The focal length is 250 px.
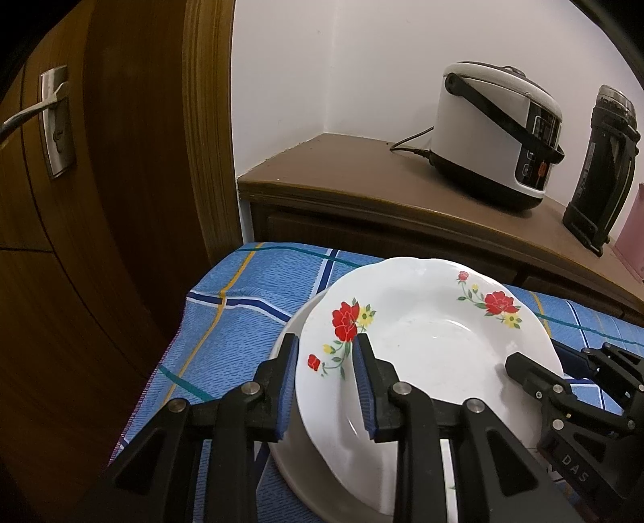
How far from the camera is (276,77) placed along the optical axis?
251mm

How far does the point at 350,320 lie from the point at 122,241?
326 mm

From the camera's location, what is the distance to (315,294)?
18.7 cm

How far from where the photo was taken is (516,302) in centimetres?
14.6

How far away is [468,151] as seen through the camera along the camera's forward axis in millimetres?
253

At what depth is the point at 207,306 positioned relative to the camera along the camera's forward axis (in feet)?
0.614

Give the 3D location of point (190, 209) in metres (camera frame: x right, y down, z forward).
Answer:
(-0.124, -0.061, 0.200)

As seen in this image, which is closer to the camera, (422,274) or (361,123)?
(422,274)

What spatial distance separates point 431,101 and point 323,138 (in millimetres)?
275

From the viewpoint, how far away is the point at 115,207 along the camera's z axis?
22.3 cm

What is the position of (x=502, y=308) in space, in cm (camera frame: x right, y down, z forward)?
(13.1, 2.4, 14.9)

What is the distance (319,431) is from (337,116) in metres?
0.611

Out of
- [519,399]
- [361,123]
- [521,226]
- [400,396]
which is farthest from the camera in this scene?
[361,123]

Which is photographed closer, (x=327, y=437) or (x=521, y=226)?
(x=327, y=437)

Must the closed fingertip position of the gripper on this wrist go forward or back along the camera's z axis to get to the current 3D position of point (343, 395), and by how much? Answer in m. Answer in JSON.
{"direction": "back", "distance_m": 0.022}

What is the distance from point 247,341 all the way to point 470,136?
0.334 metres

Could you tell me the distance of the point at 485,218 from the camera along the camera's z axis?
0.240m

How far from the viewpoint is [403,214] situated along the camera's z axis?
242 millimetres

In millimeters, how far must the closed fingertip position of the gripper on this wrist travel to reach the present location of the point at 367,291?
45

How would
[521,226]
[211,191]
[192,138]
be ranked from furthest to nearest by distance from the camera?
[521,226]
[211,191]
[192,138]

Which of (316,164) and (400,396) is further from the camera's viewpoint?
(316,164)

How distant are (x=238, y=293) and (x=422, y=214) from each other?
0.627ft

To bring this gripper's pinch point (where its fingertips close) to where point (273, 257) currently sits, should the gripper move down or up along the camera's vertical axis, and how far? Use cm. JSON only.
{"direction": "up", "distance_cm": 5.1}

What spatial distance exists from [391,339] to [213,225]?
19.5 cm

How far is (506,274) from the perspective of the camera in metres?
0.249

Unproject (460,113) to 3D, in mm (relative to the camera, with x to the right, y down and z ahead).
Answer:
(175, -210, 235)

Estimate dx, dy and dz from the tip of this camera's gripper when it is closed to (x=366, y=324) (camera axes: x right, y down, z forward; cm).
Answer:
(2.5, -0.5, 1.7)
